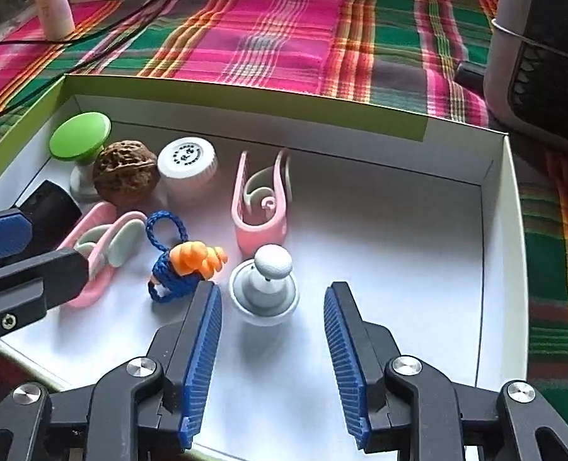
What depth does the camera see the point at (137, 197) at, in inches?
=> 6.4 in.
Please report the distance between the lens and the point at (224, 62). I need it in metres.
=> 0.247 m.
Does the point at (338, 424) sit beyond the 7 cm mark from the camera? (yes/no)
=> Yes.
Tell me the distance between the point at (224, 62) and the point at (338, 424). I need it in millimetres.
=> 229 mm.
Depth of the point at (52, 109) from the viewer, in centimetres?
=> 18.8 cm.
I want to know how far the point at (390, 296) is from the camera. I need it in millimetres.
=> 146 mm.
